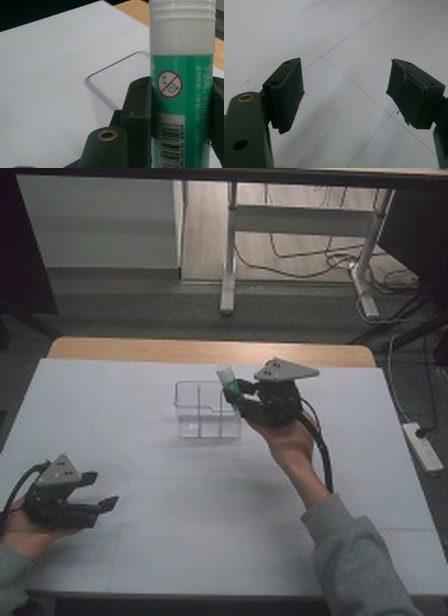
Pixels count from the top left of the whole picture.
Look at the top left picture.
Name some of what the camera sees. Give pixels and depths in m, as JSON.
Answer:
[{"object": "green-and-white glue stick", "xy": [181, 101], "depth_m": 0.088}]

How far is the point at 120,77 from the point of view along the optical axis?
1.154 ft

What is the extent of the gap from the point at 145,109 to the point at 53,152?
0.217 metres

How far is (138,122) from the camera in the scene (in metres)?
0.075

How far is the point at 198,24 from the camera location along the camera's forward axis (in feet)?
0.274

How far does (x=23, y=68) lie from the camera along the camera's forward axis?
0.395 m

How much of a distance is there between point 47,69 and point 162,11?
1.054 ft

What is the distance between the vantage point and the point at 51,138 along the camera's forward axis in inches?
11.29

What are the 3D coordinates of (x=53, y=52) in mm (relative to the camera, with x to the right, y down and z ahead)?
(-93, -52, 420)

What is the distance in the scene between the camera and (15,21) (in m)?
0.719

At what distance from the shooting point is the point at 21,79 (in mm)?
374

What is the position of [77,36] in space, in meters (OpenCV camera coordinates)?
(-0.059, -0.087, 0.452)

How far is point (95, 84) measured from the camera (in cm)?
34.7

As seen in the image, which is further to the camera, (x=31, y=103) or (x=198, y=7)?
(x=31, y=103)

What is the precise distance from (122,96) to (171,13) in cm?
24.2

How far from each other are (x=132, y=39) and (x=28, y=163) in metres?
0.260

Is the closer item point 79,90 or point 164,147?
point 164,147

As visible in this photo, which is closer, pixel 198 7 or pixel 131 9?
pixel 198 7
